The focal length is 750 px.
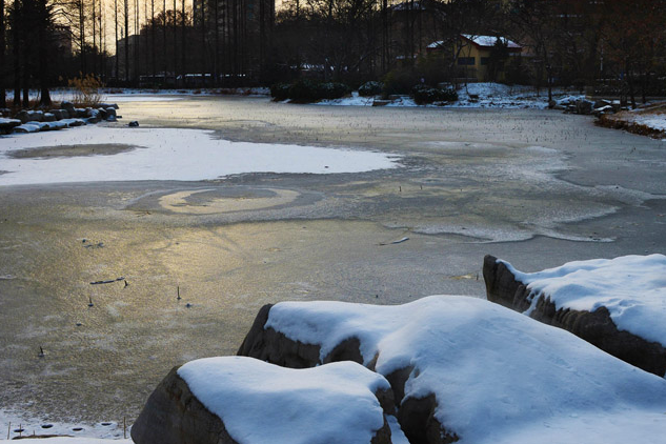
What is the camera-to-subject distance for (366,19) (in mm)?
68383

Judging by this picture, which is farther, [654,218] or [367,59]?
[367,59]

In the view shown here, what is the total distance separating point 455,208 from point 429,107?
37822 millimetres

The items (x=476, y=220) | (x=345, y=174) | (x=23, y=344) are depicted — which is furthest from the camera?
(x=345, y=174)

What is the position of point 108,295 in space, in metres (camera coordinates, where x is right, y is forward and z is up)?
(-1.83, 6.05, -0.60)

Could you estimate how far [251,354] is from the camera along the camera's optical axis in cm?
420

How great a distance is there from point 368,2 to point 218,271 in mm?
63473

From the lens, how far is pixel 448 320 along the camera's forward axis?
3.71 metres

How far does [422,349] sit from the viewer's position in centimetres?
352

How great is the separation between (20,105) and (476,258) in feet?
104

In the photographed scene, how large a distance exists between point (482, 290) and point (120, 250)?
3.65 metres

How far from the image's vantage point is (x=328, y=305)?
4.20 m

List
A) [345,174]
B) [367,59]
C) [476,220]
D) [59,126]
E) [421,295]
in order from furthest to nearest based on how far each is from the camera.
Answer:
[367,59], [59,126], [345,174], [476,220], [421,295]

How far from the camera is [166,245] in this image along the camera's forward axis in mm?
7822

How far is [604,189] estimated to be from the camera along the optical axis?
11.9 m

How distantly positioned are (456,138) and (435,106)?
26.3 m

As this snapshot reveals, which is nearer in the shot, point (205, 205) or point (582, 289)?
point (582, 289)

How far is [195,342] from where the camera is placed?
196 inches

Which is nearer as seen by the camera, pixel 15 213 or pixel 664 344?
pixel 664 344

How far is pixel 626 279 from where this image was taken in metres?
5.09

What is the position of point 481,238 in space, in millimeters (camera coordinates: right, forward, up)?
(1603, 8274, -171)

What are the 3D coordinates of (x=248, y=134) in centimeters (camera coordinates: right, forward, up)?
(-260, 2290, 271)

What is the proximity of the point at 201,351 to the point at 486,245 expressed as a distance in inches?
158
